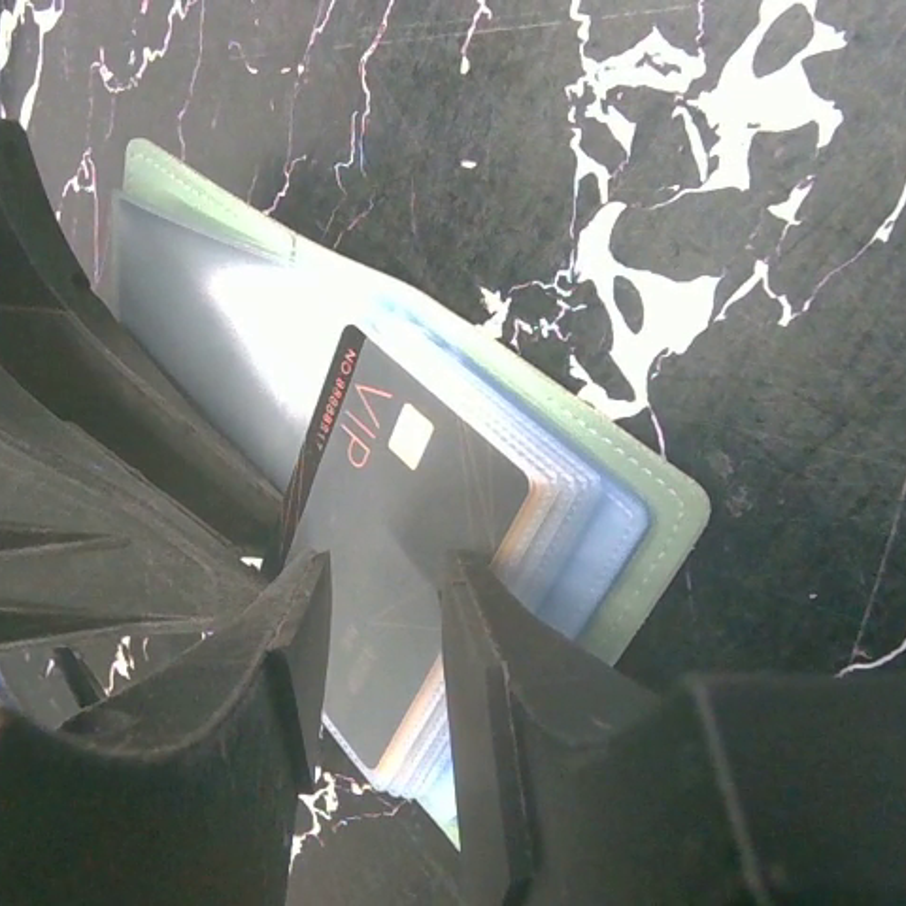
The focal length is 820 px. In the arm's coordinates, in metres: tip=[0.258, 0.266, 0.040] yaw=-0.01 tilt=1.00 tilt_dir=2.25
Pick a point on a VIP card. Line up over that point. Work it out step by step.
VIP card: at (397, 482)
Spot straight below the gripper: (480, 537)
Error right in the image ≈ -0.011 m
Error up in the image ≈ 0.012 m
Image right, in the arm's axes = (cos(yaw), sin(yaw)) = (cos(-0.01), sin(-0.01)) = (1.000, -0.010)
Image up, in the arm's axes = (-sin(yaw), cos(yaw)) = (0.010, 1.000)
Move = error right × image right + error up × image up = -0.011 × (1.000, -0.010) + 0.012 × (0.010, 1.000) = (-0.011, 0.012) m
Goal = tip + move = (0.258, 0.266) + (-0.011, 0.012) = (0.247, 0.278) m
Length of the move = √((-0.011)² + 0.012²) = 0.016 m
Lined up to begin with (within 0.02 m)? 0.016 < 0.02, so yes
